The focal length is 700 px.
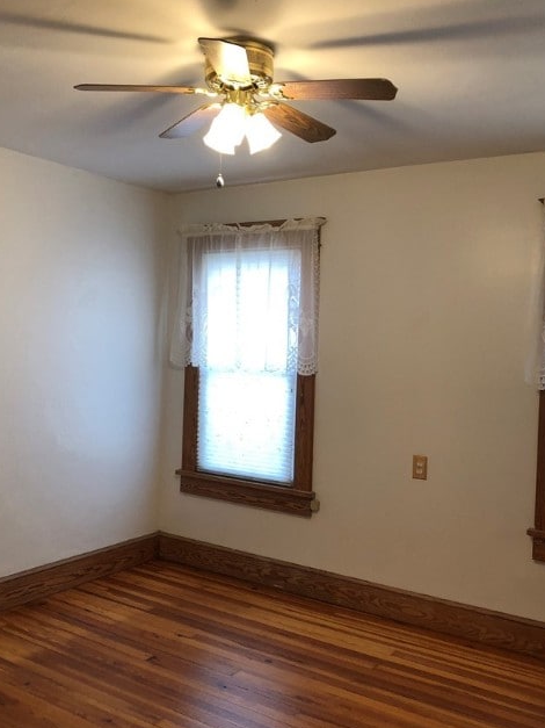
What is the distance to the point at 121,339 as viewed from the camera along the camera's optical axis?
4347mm

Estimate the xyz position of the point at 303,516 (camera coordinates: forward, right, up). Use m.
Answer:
(4.07, 0.18, -0.88)

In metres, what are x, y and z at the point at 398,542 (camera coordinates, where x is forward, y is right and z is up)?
(3.76, 0.67, -0.96)

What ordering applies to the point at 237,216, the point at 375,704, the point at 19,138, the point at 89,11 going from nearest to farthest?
the point at 89,11 → the point at 375,704 → the point at 19,138 → the point at 237,216

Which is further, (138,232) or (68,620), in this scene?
(138,232)

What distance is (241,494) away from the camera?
4.28 m

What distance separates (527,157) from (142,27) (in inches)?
81.8

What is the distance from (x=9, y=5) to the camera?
6.62 feet

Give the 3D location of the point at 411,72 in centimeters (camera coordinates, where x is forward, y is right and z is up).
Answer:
(243, 48, 102)

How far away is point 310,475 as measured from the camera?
402 cm

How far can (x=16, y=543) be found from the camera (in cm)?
375

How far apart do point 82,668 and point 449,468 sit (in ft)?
6.52

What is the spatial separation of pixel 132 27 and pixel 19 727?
8.13ft

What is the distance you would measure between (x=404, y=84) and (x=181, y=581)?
3077mm

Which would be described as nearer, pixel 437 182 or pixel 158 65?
pixel 158 65

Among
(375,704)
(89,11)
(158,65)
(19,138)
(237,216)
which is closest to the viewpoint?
(89,11)

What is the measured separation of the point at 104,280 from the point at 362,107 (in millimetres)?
2054

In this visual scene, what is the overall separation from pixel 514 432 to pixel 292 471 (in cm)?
129

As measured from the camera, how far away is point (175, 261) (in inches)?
182

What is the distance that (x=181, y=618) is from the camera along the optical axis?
12.1 ft

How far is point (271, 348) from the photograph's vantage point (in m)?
4.11

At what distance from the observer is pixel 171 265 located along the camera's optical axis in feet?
15.2
